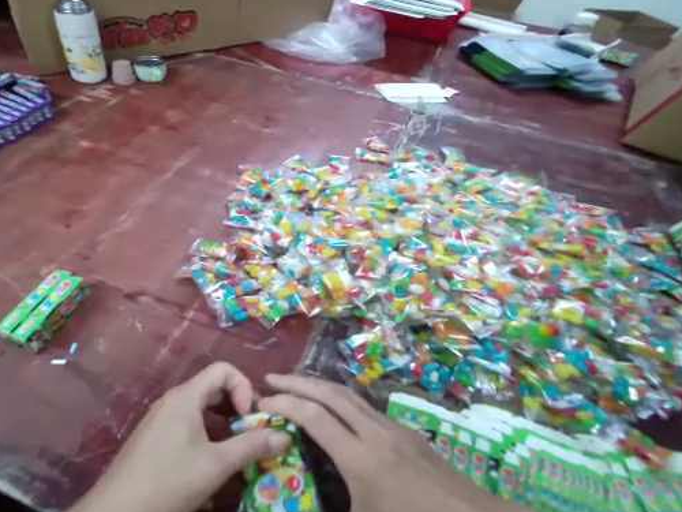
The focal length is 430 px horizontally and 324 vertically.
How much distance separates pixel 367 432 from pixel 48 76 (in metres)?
0.90

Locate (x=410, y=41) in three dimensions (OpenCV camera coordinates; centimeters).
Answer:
(20.1, -78.5, 108.9)

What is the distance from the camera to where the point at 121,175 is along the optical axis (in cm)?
56.9

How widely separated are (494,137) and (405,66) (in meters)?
0.39

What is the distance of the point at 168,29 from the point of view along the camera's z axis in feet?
2.40

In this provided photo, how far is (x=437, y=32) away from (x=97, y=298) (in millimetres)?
1266

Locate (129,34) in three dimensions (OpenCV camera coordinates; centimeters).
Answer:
(-42.9, -59.4, 71.3)

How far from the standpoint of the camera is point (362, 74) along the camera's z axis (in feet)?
3.06

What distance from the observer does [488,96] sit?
0.98 metres

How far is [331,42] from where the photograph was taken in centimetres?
89.1

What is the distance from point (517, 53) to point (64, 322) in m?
1.23

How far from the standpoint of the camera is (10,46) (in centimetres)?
76.1

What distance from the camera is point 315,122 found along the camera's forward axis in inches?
30.33

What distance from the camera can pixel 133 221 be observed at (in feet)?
1.75

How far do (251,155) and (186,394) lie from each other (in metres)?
0.49

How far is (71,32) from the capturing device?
0.57 metres

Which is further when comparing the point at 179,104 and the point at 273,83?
the point at 273,83

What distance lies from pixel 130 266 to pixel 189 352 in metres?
0.15

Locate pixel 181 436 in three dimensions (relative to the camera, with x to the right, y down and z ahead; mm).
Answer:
(-104, 147, 302)
